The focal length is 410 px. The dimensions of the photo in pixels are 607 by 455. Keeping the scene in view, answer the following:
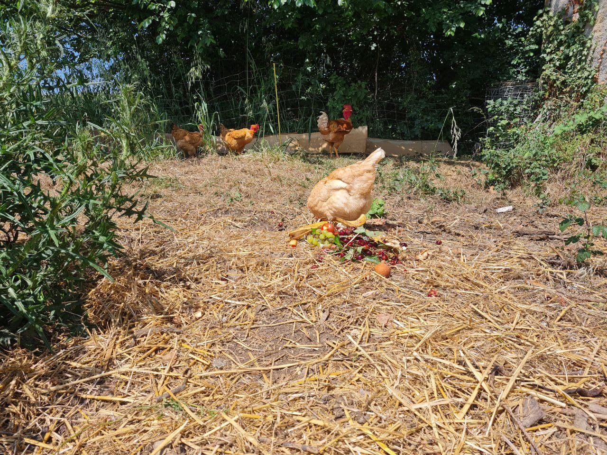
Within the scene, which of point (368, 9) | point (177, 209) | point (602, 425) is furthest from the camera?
point (368, 9)

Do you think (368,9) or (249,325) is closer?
(249,325)

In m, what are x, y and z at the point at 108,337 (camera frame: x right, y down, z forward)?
(-0.89, 0.50, 1.84)

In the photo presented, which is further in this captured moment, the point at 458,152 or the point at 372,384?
the point at 458,152

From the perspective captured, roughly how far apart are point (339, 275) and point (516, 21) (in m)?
8.39

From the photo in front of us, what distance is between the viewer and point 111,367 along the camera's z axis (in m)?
1.73

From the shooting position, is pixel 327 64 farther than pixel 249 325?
Yes

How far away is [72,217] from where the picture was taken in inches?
62.0

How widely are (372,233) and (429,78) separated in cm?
685

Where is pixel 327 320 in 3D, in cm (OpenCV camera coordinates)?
(12, 48, 207)

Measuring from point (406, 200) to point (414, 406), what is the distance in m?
2.77

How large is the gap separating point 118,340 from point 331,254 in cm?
140

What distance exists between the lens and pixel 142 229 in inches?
115

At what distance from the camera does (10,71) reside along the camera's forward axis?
159 cm

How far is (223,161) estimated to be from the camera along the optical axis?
19.1ft

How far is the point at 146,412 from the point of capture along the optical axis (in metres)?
1.52

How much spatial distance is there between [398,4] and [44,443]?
26.4 ft

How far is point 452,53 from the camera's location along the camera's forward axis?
7.72 meters

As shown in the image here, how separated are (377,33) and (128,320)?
8.15 meters

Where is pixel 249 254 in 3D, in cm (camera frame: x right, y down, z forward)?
(-35, 18, 268)

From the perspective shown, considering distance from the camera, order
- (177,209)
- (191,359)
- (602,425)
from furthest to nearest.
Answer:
(177,209) → (191,359) → (602,425)

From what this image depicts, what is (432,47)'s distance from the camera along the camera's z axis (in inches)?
333

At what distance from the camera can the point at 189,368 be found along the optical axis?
1.76 meters
